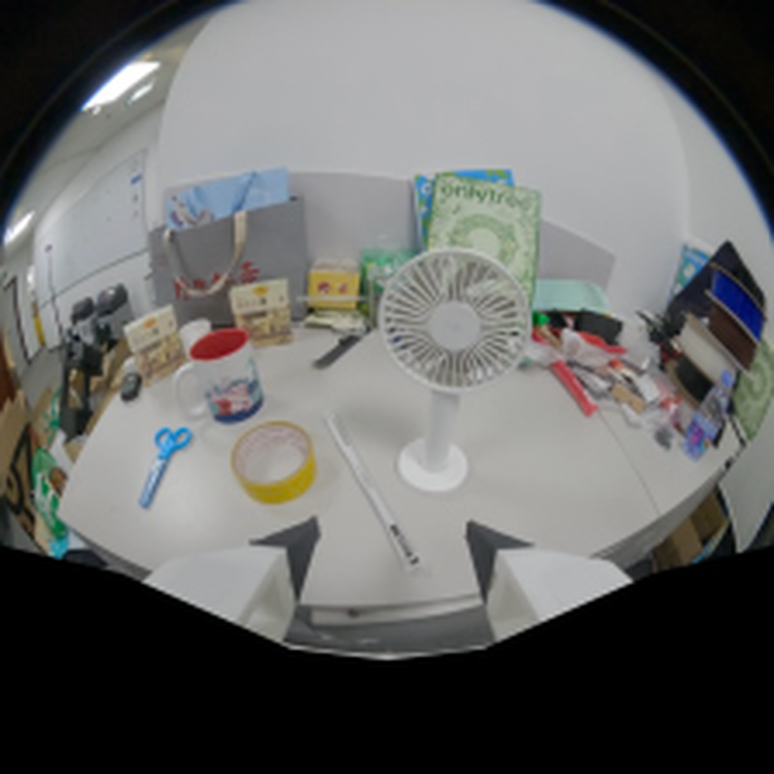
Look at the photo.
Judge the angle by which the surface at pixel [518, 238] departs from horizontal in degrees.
About 69°.
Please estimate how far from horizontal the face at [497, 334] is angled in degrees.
About 85°.
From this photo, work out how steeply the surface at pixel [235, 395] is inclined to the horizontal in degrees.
About 88°.
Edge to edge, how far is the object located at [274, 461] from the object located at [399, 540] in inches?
About 1.0 inches.
